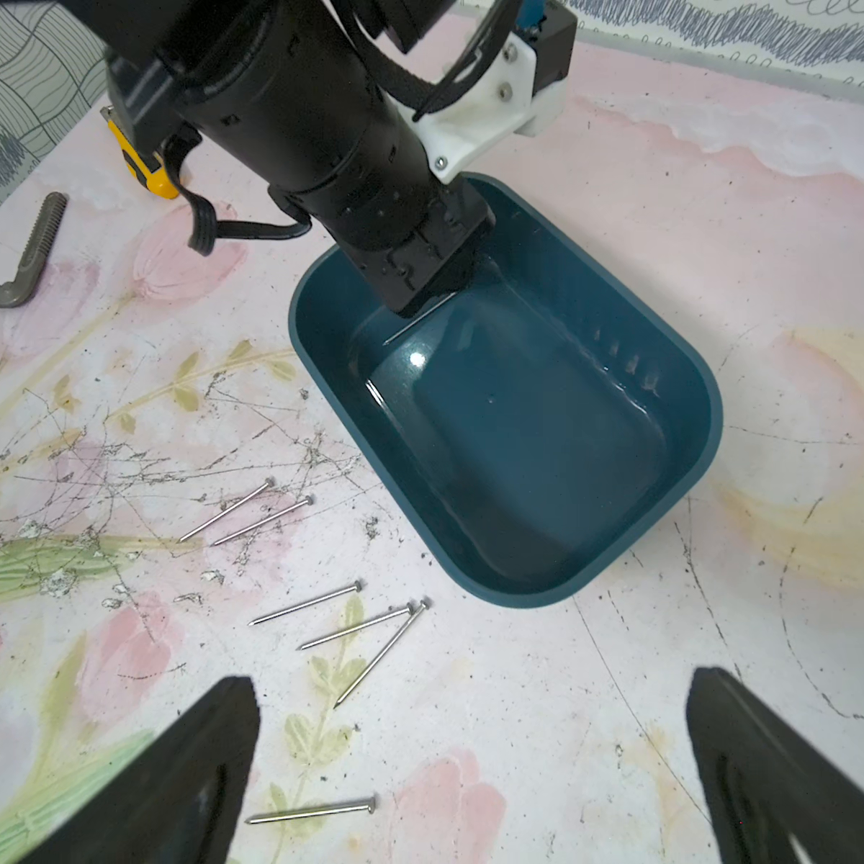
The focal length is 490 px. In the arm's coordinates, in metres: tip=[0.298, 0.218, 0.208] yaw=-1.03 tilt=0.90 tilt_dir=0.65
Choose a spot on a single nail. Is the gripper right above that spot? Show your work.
Single nail: pixel (312, 812)
Where the gripper would land: (518, 674)
Error right in the image ≈ -0.114 m
Error up in the image ≈ -0.064 m
Image right, in the arm's axes = (cos(yaw), sin(yaw)) = (cos(-1.03), sin(-1.03)) = (0.515, -0.857)
Image up, in the arm's axes = (-sin(yaw), cos(yaw)) = (0.857, 0.515)
Move = error right × image right + error up × image up = -0.114 × (0.515, -0.857) + (-0.064) × (0.857, 0.515) = (-0.114, 0.065) m
Goal = tip + move = (0.298, 0.218) + (-0.114, 0.065) = (0.184, 0.283) m
Length of the move = √((-0.114)² + 0.065²) = 0.131 m
Lined up (within 0.02 m)? 0.131 ≥ 0.02, so no
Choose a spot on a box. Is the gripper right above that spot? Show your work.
Box: pixel (702, 419)
Where the gripper would land: (518, 674)
Error right in the image ≈ 0.102 m
Error up in the image ≈ 0.113 m
Image right, in the arm's axes = (cos(yaw), sin(yaw)) = (cos(-1.03), sin(-1.03)) = (0.515, -0.857)
Image up, in the arm's axes = (-sin(yaw), cos(yaw)) = (0.857, 0.515)
Move = error right × image right + error up × image up = 0.102 × (0.515, -0.857) + 0.113 × (0.857, 0.515) = (0.149, -0.029) m
Goal = tip + move = (0.298, 0.218) + (0.149, -0.029) = (0.447, 0.189) m
Length of the move = √(0.149² + (-0.029)²) = 0.152 m
Lined up (within 0.02 m)? 0.152 ≥ 0.02, so no
